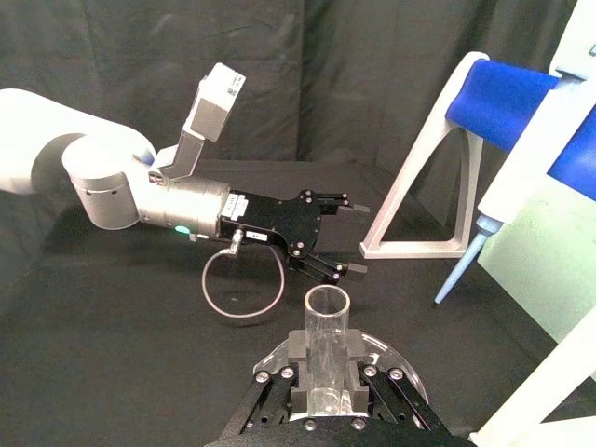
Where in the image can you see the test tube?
(327,340)

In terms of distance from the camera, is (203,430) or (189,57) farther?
(189,57)

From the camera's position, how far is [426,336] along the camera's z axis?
413 millimetres

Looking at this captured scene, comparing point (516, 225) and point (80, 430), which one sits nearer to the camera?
point (80, 430)

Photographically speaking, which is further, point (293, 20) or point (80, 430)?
point (293, 20)

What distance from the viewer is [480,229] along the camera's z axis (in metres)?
0.315

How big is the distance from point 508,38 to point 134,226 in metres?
0.749

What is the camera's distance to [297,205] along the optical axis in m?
0.379

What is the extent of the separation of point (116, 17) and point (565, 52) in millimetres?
823

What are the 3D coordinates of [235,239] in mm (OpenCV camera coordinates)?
(-60, 15, 353)

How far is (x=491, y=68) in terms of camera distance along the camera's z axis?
375 millimetres

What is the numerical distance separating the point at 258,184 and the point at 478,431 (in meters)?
0.520

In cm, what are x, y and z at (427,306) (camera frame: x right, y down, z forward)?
(16.2, 10.3, 45.4)

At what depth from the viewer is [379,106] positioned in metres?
0.780

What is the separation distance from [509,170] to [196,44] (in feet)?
1.910

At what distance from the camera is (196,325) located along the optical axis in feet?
1.263

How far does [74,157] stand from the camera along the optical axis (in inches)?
12.99

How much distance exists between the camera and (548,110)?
0.265 metres
